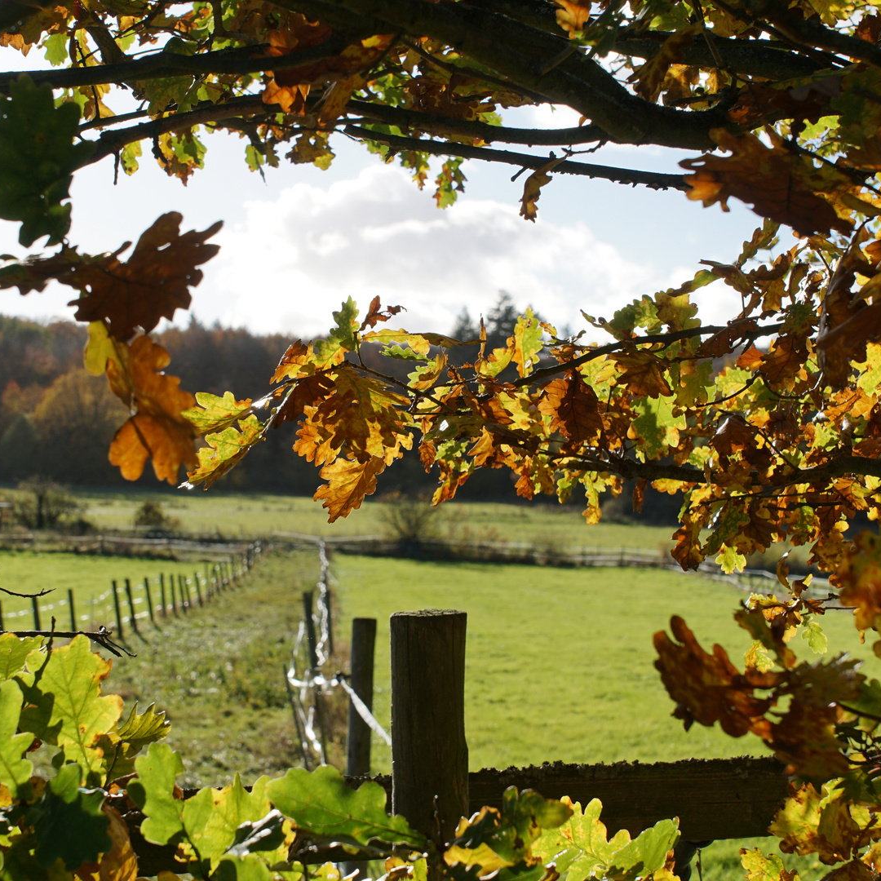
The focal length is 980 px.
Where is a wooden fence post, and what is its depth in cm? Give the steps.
Position in the image: (429, 719)
Edge pixels: (427, 609), (431, 836)
Size in the image = √((431 - 427)² + (836 - 609)²) = 227 px
Actual size ≈ 45.0 cm
Depth = focal length · actual size / size in the image = 980 · 45.0 / 227 = 194.3 cm
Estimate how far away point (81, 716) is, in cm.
174.5
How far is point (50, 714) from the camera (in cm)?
173.9
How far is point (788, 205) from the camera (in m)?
1.74
